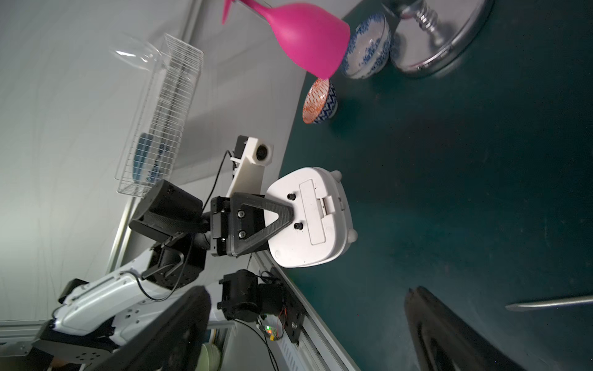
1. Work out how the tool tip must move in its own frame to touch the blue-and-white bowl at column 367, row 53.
12.3 cm right, 11.5 cm up and 39.2 cm forward
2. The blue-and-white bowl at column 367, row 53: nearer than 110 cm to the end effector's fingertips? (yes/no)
yes
